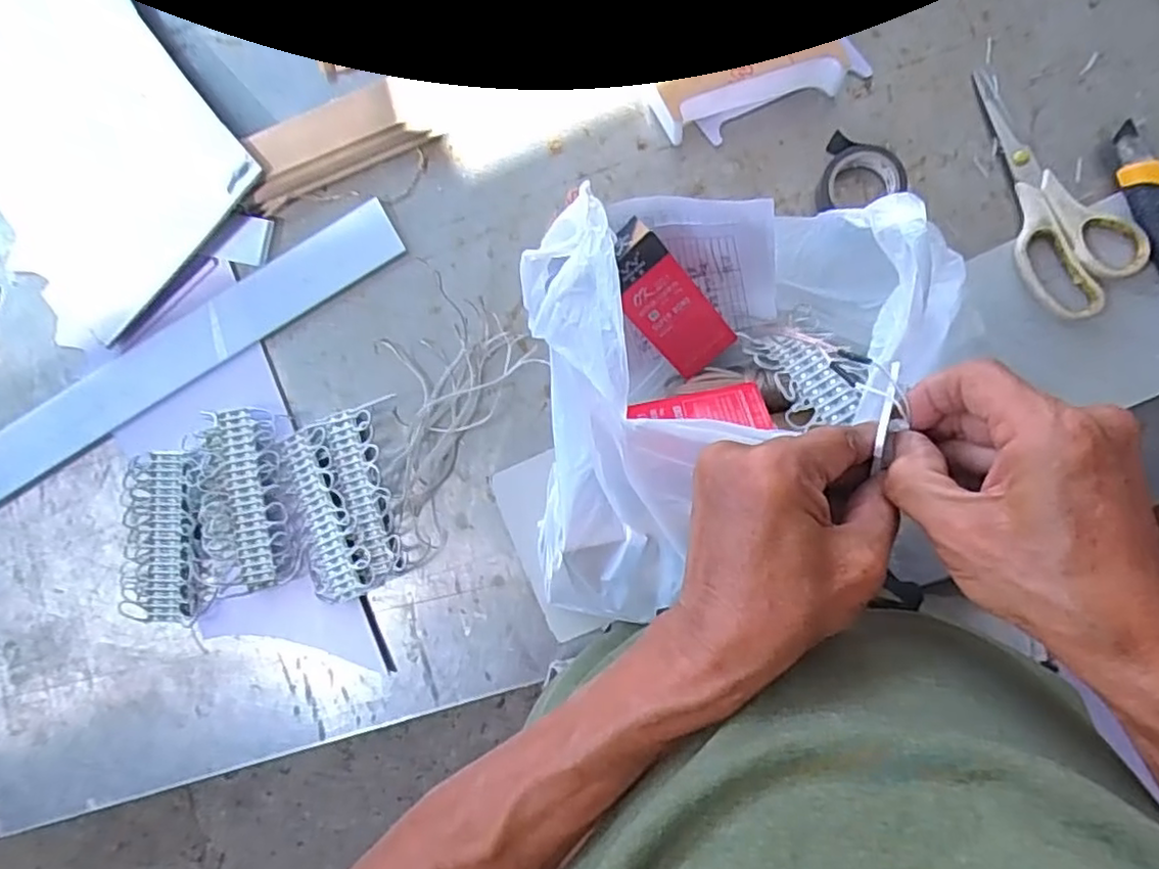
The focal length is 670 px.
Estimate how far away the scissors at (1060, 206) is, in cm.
46.8
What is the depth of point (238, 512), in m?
0.530
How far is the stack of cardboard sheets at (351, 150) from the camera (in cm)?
53.5
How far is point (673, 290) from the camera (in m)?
0.443
